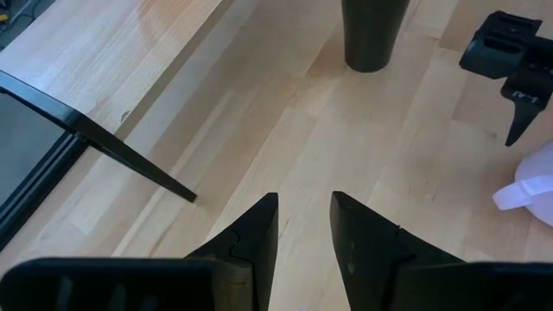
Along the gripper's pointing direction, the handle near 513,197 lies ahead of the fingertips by 10.8 centimeters.
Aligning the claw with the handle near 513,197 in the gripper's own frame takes 18.4 centimeters right and 5.3 centimeters down.
